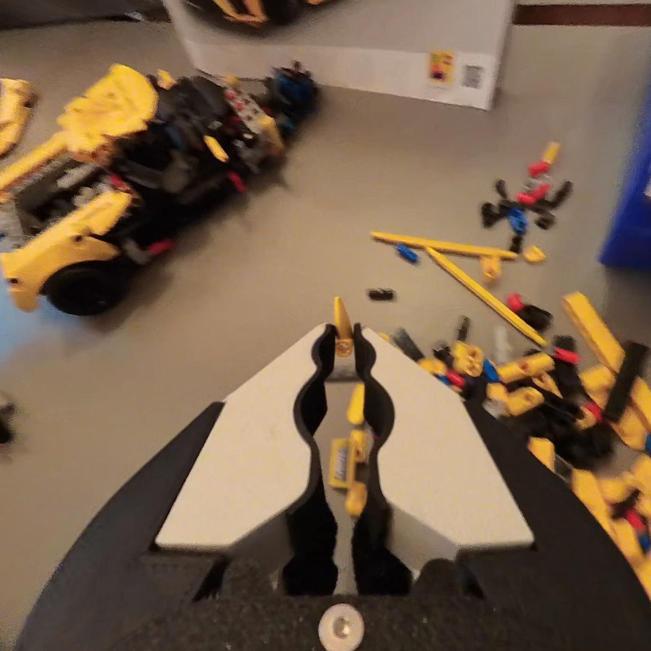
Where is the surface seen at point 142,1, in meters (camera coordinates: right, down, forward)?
(-0.183, -0.323, 0.438)

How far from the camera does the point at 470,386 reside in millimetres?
180

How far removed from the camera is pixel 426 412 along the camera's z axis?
0.291 feet

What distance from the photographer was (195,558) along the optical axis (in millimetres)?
60

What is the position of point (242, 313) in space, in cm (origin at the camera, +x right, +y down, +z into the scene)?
(-5.4, -0.6, 25.4)

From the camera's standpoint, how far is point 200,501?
6.9 cm

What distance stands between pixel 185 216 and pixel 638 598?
314mm

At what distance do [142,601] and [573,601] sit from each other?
0.210ft

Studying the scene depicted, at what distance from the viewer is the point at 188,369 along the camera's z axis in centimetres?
24.8

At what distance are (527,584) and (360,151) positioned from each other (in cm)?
28.1

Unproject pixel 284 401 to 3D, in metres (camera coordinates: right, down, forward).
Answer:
(-0.010, 0.020, 0.094)

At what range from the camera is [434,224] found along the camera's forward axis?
0.239 metres

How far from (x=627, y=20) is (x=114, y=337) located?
0.403 m

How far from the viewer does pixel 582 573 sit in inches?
2.07

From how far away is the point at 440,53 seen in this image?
0.260 m

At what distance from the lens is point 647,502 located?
14.0cm

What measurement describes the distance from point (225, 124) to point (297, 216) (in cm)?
8.5
